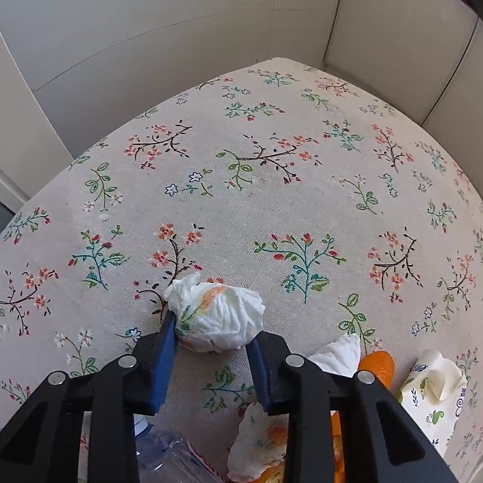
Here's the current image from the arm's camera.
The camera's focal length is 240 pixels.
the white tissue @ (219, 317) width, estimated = 4 centimeters
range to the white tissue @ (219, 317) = 9 centimeters
